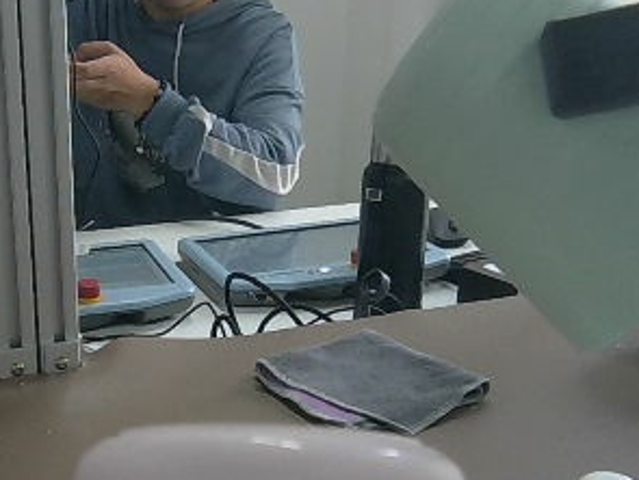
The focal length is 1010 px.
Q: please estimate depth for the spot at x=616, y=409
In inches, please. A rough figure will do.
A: Depth: 28 in.
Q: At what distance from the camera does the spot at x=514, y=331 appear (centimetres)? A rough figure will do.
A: It's roughly 85 cm from the lens.
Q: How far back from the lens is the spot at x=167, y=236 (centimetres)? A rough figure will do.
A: That's 141 cm.
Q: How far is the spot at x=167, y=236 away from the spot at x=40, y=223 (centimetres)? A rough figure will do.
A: I'd say 72 cm.
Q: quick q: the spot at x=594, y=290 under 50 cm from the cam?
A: yes
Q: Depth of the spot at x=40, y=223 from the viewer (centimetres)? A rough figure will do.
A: Somewhere near 68 cm.
